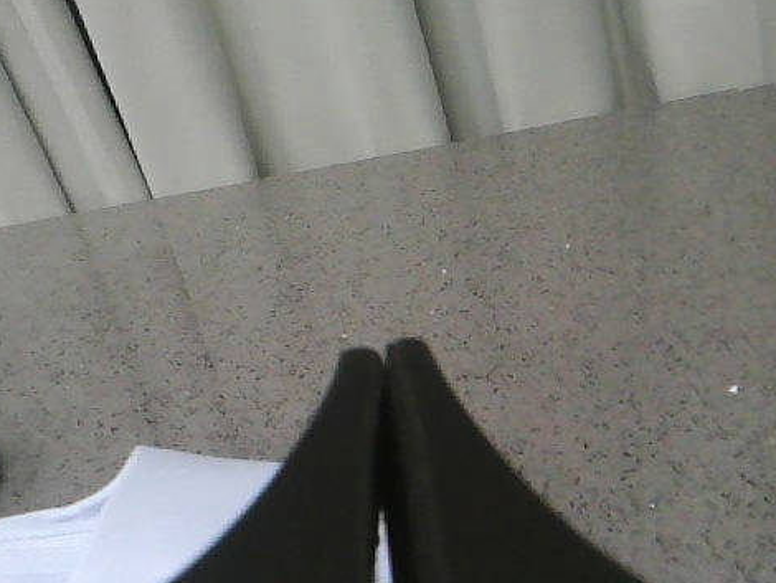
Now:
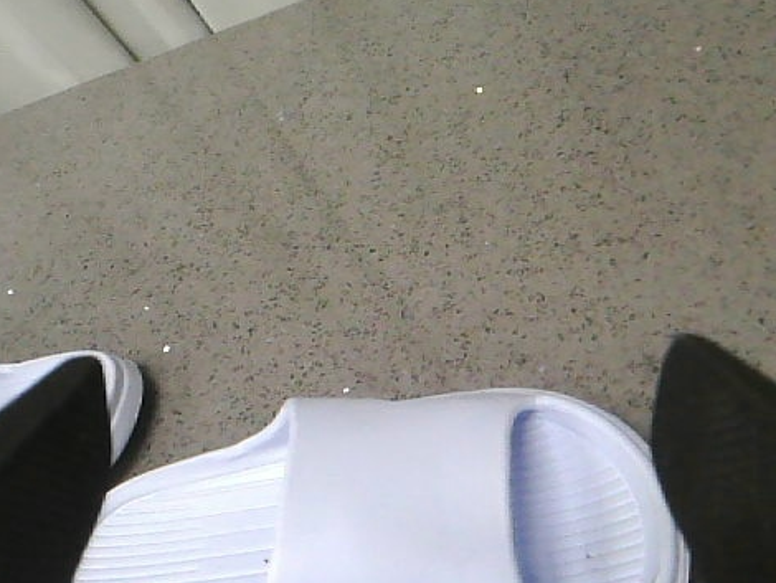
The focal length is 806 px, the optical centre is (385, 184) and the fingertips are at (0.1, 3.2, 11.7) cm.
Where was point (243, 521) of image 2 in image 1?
[55, 577]
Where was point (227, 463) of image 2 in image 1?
[55, 523]
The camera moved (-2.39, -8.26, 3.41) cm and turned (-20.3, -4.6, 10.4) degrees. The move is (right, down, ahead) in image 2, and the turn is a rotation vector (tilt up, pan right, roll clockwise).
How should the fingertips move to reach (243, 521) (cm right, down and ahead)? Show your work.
In image 1: (55, 577)
Lens distortion: small
Without the rotation = (55, 577) rotated by (20.3, 4.6, -10.4) degrees = (200, 300)
Shift in y = 300 - 521 = -221 px
Pixels from centre = 300 - 184 = 116 px
Depth = (focal length * move down - pixels from centre * move ahead) / shift = (806 * (-8.26) - 116 * 3.41) / (-221) = (-6657.56 - 395.56) / (-221) = -7053.12 / (-221) = 31.9 cm
Right of the camera = (x - centre x) * depth / focal length = (243 - 385) * 31.9 / 806 = -5.6 cm
Down from the camera = (y - centre y) * depth / focal length = (521 - 184) * 31.9 / 806 = 13.3 cm
From the fingertips = (right, down, depth) - fingertips = (-5.6, 13.3, 31.9) - (0.1, 3.2, 11.7) = (-5.7, 10.1, 20.2) cm
Between the fingers? no
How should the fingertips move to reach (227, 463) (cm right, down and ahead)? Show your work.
In image 1: (55, 523)
Lens distortion: small
Without the rotation = (55, 523) rotated by (20.3, 4.6, -10.4) degrees = (187, 258)
Shift in y = 258 - 463 = -205 px
Pixels from centre = 258 - 184 = 74 px
Depth = (focal length * move down - pixels from centre * move ahead) / shift = (806 * (-8.26) - 74 * 3.41) / (-205) = (-6657.56 - 252.34) / (-205) = -6909.9 / (-205) = 33.7 cm
Right of the camera = (x - centre x) * depth / focal length = (227 - 385) * 33.7 / 806 = -6.6 cm
Down from the camera = (y - centre y) * depth / focal length = (463 - 184) * 33.7 / 806 = 11.7 cm
From the fingertips = (right, down, depth) - fingertips = (-6.6, 11.7, 33.7) - (0.1, 3.2, 11.7) = (-6.7, 8.5, 22.0) cm
Between the fingers? no
